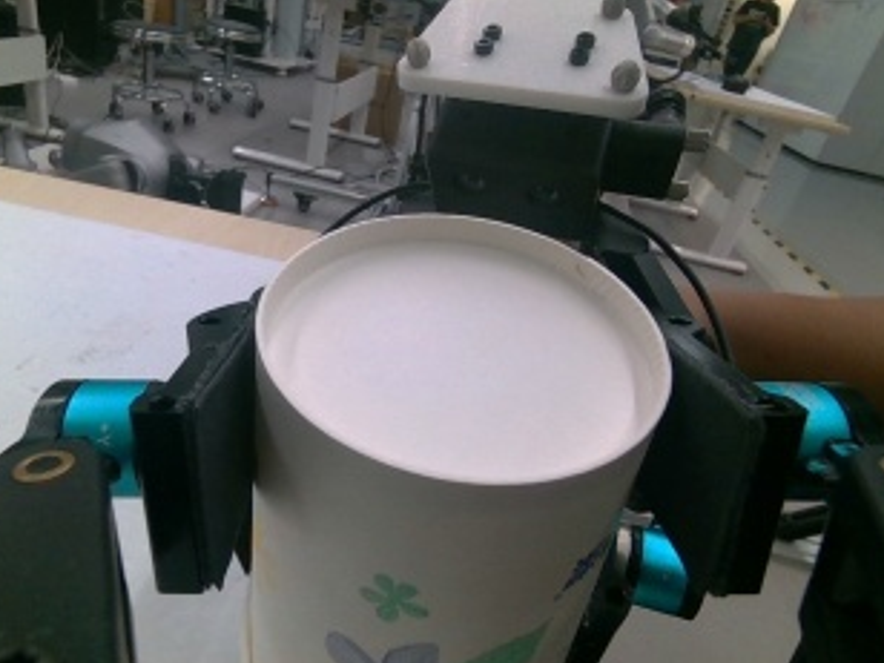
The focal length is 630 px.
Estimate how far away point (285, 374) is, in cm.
7.3
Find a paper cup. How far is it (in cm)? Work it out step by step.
Location: (463, 363)
Endpoints: (258, 447), (637, 458)
Size in the image = √((637 - 258)² + (458 - 447)²) = 379 px
Real size ≈ 4.4 cm
Depth = focal length · real size / size in the image = 630 · 4.4 / 379 = 7.3 cm
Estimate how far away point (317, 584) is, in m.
0.074
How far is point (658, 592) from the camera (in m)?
0.114
